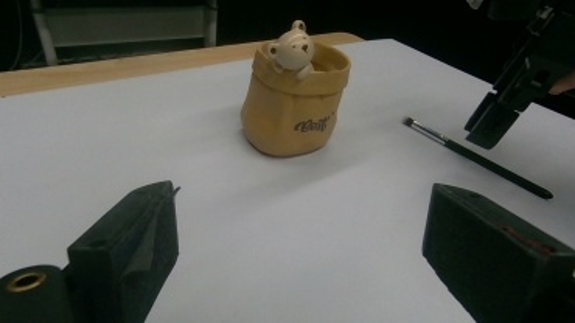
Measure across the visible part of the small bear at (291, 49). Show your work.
Actual size ~ 3.2 cm
Endpoints: (284, 34), (304, 77)
Size in the image = sqrt((304 - 284)**2 + (77 - 34)**2) = 47 px
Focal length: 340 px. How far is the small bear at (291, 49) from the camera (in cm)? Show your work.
Distance from the camera = focal length * actual size / size in the image = 340 * 3.2 / 47 = 23.1 cm
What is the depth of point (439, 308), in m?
0.202
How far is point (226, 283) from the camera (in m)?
0.195
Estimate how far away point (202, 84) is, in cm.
37.7
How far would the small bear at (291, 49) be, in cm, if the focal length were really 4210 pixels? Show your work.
Distance from the camera = focal length * actual size / size in the image = 4210 * 3.2 / 47 = 286.6 cm
